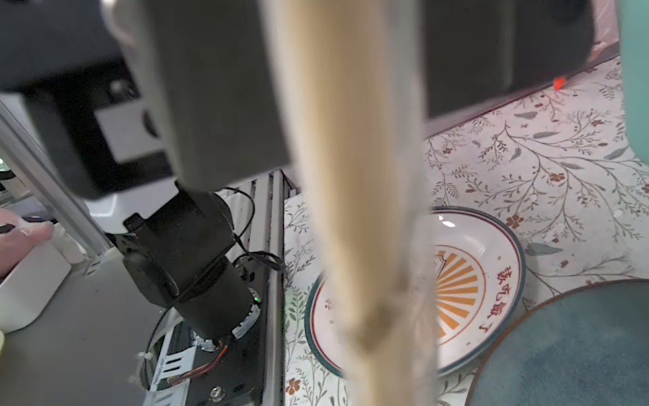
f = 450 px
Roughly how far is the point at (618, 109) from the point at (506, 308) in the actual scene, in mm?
About 328 mm, straight-line.
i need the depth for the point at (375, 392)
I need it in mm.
Around 52 mm.
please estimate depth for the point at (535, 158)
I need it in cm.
I'd say 49.2 cm.
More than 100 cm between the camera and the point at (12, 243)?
no
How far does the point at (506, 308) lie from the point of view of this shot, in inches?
Roughly 12.7 in from the viewpoint.
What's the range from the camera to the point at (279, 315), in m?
0.470 m, roughly.
